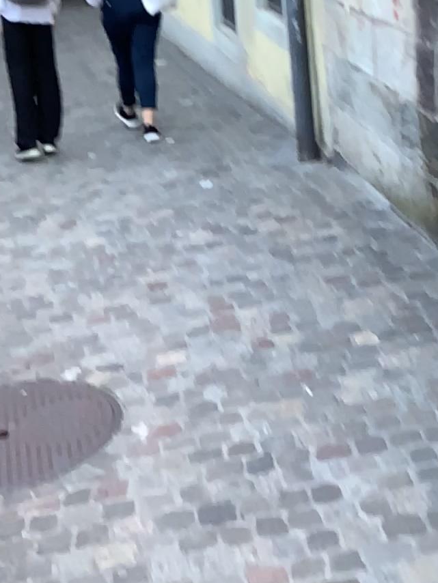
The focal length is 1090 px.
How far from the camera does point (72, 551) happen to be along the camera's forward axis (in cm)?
270

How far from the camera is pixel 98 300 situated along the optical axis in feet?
14.4

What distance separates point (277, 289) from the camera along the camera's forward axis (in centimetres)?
419

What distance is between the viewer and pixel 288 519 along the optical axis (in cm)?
270

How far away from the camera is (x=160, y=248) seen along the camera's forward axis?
4.85 m

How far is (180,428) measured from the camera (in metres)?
3.26

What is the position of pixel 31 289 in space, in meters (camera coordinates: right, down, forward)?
(-0.79, -0.01, 4.60)

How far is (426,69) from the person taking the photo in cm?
418

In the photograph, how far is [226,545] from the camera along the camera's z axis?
264 cm

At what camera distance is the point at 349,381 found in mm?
3385
